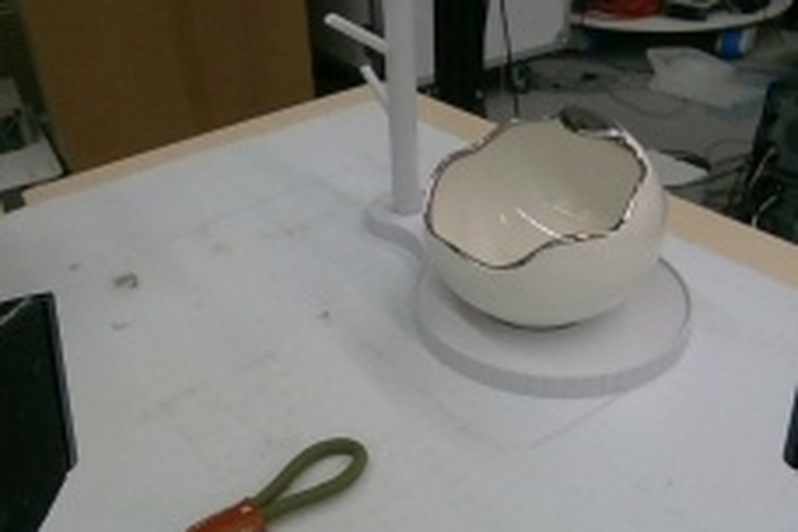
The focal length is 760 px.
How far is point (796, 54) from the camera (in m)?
2.696
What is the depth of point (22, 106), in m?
2.159
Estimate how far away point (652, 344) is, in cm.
42.2
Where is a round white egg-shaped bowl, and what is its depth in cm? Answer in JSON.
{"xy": [544, 211], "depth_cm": 47.1}
